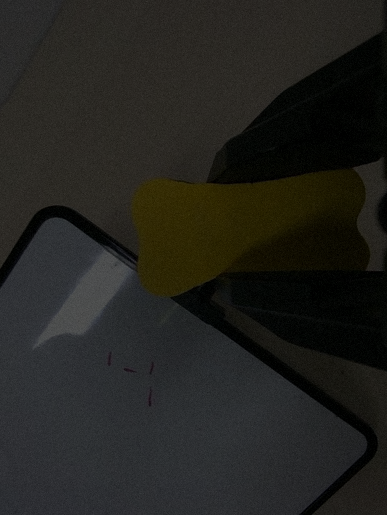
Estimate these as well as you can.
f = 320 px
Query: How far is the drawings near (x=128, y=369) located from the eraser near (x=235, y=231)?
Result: roughly 10.4 centimeters
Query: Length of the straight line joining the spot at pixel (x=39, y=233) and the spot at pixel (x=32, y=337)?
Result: roughly 5.3 centimeters
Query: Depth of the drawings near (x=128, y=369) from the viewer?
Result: roughly 15.9 centimeters
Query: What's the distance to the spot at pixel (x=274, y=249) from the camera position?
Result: roughly 8.9 centimeters
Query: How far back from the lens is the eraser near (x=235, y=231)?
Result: roughly 8.9 centimeters
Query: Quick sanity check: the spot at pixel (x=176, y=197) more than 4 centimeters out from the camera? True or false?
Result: true
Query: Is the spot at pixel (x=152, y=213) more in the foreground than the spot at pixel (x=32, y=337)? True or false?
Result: true
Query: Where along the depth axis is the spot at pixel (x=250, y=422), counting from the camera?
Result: roughly 16.0 centimeters
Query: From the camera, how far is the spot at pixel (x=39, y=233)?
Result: roughly 14.7 centimeters
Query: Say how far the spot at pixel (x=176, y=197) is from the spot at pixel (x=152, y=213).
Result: roughly 0.9 centimeters
